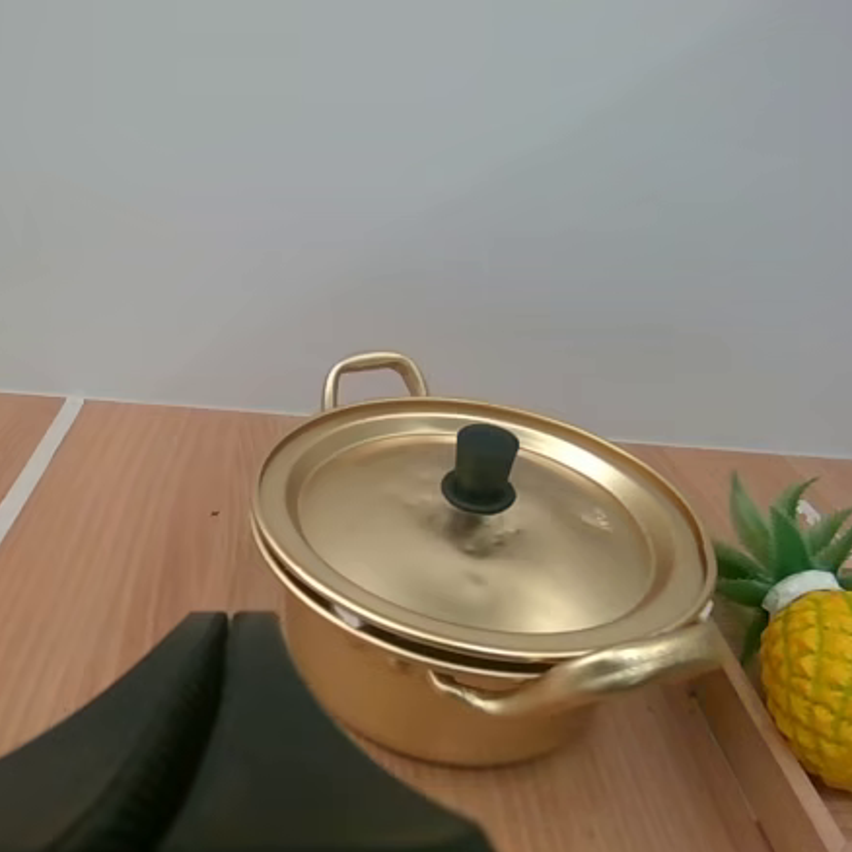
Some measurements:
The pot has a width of 15.5 centimeters.
